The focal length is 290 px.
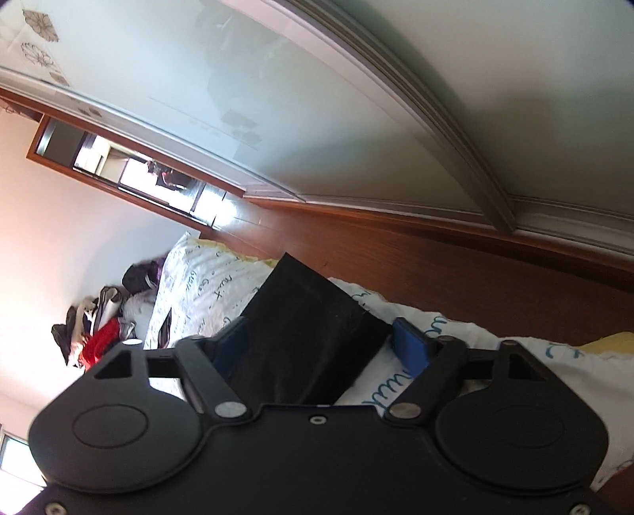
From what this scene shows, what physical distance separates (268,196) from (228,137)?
736 mm

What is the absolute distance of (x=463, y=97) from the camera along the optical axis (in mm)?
252

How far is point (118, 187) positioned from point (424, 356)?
2886mm

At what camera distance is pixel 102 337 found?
1.782 m

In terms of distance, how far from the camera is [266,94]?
1.202 feet

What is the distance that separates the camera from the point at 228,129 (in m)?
0.571

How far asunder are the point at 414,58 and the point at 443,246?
1.829 feet

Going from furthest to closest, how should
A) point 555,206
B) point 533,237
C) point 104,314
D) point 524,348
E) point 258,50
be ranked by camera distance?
point 104,314 > point 533,237 > point 555,206 > point 258,50 > point 524,348

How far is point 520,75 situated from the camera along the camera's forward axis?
17.9 centimetres

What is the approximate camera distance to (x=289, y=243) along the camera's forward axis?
4.470 ft

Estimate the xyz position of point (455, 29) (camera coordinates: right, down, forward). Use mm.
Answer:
(112, -188, 170)

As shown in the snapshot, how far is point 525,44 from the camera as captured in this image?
14.2 centimetres

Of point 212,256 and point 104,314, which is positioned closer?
point 212,256

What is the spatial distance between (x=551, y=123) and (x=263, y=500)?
1.141ft

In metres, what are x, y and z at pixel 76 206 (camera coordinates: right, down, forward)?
(-2.184, -0.458, 1.941)

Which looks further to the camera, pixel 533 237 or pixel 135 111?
pixel 135 111

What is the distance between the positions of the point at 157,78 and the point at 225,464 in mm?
564

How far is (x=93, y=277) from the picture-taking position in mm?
2130

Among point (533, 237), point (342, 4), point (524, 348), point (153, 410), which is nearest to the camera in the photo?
point (153, 410)

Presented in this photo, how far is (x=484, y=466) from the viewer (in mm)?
37

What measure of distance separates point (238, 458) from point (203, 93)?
0.522 metres

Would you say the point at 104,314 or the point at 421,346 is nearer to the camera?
the point at 421,346

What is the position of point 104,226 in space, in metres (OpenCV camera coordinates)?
(-1.953, -0.276, 2.135)
